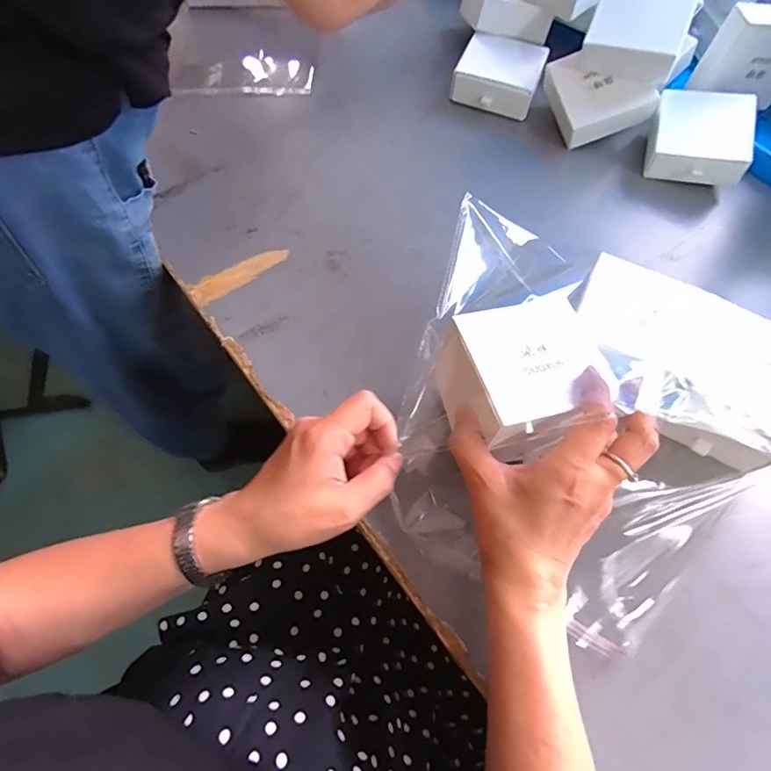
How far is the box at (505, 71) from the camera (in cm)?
58.2
